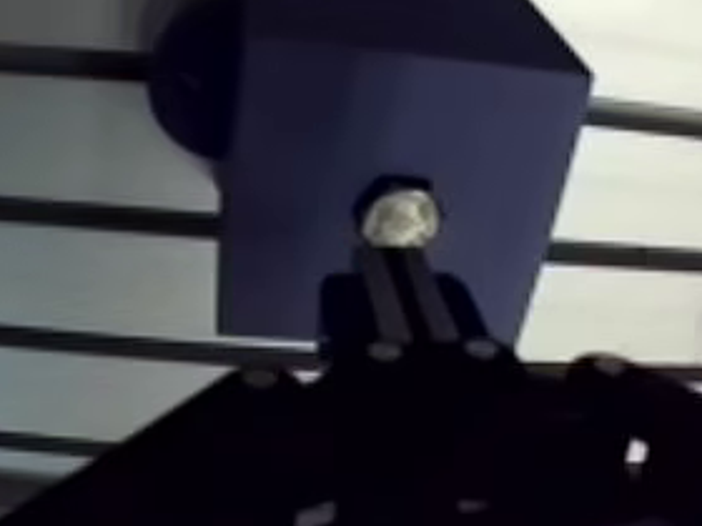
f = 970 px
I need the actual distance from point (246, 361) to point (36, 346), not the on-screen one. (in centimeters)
7.1
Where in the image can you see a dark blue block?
(414, 88)
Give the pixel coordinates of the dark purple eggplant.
Not visible.
